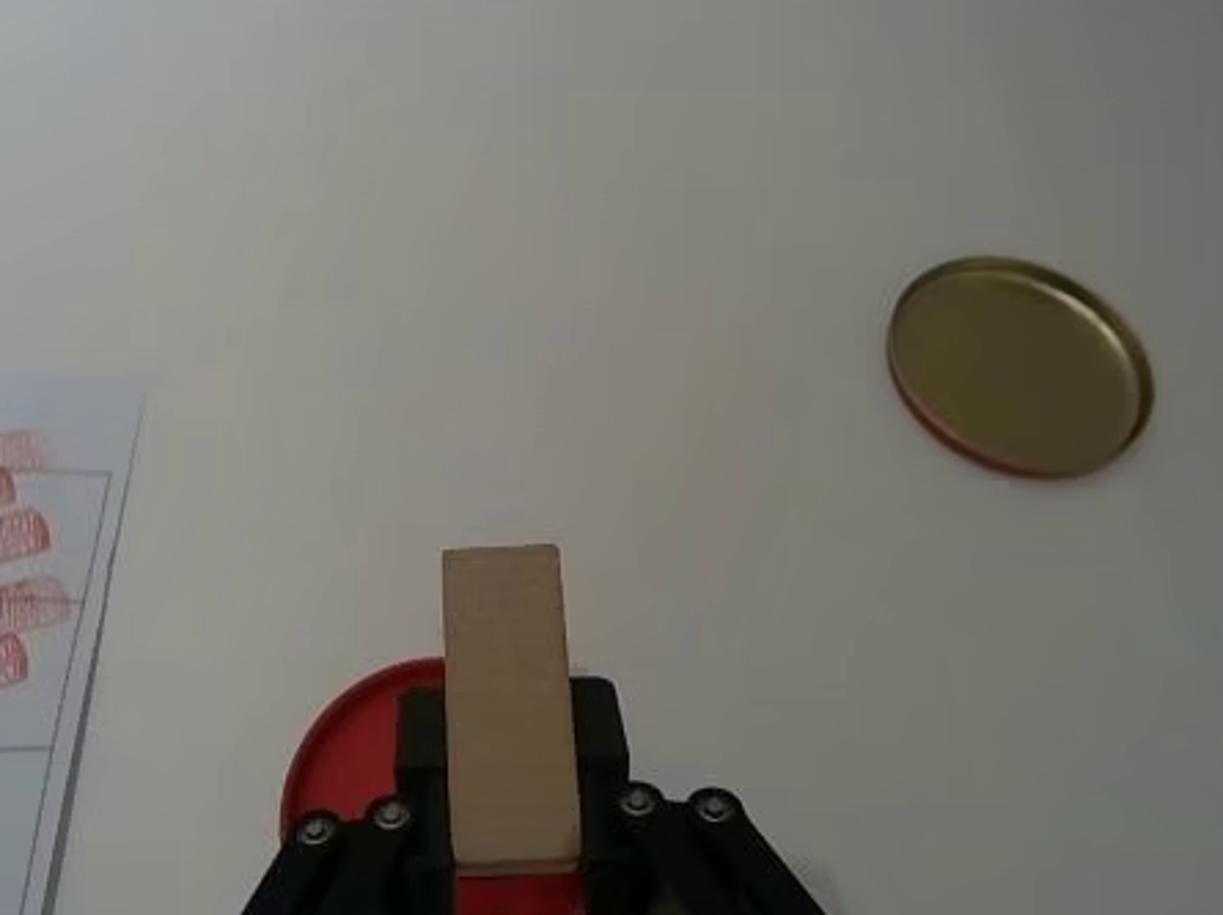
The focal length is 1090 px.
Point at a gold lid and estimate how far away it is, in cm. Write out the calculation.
Pixel: (1018, 364)
Edge pixels: (894, 306), (1142, 430)
Apparent size = sqrt((1142 - 894)^2 + (430 - 306)^2) = 277 px
Actual size ≈ 6.7 cm
Depth = focal length * actual size / apparent size = 1090 * 6.7 / 277 = 26.4 cm
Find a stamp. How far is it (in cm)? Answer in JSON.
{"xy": [509, 704], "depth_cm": 15.4}
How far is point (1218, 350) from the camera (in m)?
0.28
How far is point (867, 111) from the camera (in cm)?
31.8
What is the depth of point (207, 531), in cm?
25.0
